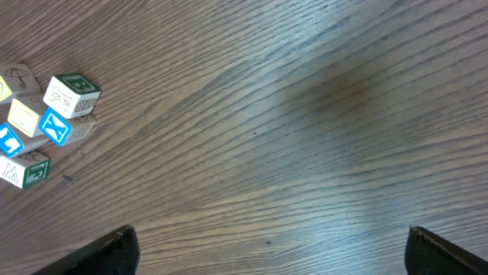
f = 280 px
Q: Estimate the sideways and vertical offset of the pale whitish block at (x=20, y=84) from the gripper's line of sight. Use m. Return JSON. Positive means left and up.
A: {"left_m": 0.250, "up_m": 0.008}
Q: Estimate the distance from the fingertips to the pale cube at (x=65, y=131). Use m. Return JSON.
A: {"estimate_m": 0.266}
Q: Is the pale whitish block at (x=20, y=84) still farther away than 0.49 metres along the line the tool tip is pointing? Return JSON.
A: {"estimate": false}
